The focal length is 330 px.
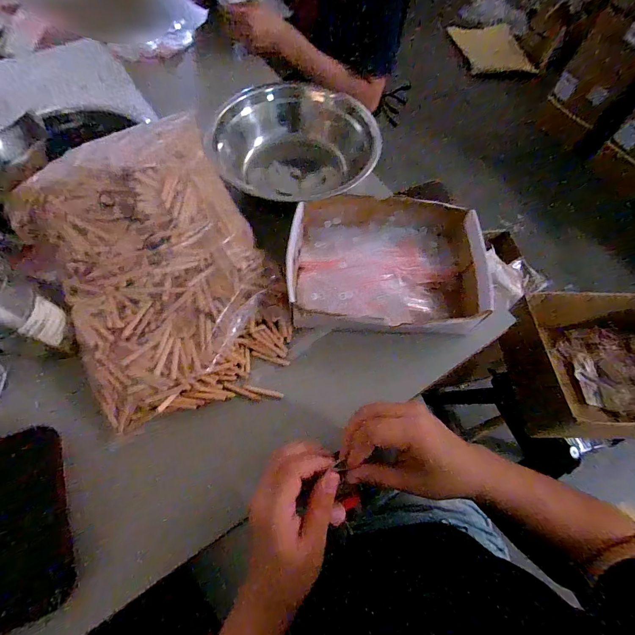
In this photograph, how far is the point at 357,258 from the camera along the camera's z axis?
449 mm

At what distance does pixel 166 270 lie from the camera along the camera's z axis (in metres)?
0.37

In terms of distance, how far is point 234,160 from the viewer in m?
0.51

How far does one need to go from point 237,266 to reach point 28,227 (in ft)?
0.70

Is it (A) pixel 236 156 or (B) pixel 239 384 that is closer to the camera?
(B) pixel 239 384

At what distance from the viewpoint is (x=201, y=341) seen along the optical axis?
391 mm

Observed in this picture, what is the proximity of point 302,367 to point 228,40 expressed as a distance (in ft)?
2.24

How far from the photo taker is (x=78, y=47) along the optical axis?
0.65m

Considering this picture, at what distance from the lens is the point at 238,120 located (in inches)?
19.18

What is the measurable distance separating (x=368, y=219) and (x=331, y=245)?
6.7 centimetres

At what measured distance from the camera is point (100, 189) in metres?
0.34

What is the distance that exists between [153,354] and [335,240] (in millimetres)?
277

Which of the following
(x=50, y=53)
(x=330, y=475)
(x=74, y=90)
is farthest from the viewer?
(x=50, y=53)

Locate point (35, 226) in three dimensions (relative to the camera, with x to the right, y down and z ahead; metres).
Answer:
(-0.295, -0.095, 0.341)

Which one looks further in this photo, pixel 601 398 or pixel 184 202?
pixel 601 398

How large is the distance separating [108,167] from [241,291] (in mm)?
191

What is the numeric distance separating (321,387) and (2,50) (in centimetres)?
87.4

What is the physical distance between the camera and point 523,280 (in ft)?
2.62

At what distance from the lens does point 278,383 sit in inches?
15.67

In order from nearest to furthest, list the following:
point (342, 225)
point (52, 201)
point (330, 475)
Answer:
point (330, 475)
point (52, 201)
point (342, 225)

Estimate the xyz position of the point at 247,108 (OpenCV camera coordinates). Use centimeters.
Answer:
(-10.3, -31.0, 48.3)

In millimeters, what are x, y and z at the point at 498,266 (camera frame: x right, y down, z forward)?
(451, -128, 816)

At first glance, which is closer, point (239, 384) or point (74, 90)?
point (239, 384)
